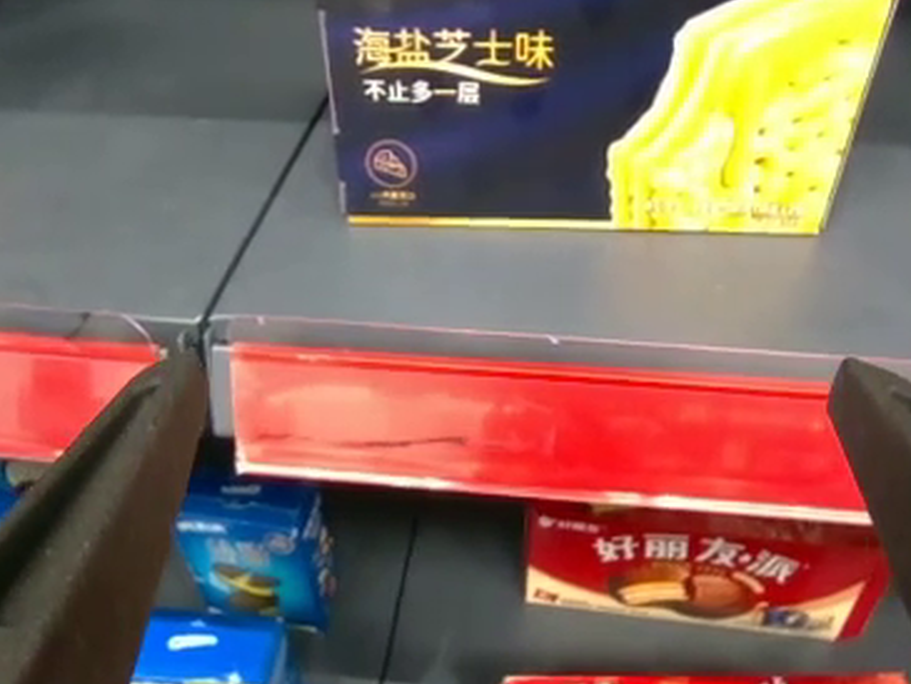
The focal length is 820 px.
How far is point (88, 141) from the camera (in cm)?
34.0
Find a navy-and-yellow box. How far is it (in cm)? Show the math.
Pixel: (610, 93)
Edges: (333, 96), (862, 96)
Span in the image = 862 - 333 = 529 px
Real span ~ 18.5 cm
Distance from the camera = focal length * real span / span in the image = 820 * 18.5 / 529 = 28.7 cm
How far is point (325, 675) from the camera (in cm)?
61.3
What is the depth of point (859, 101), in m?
0.29
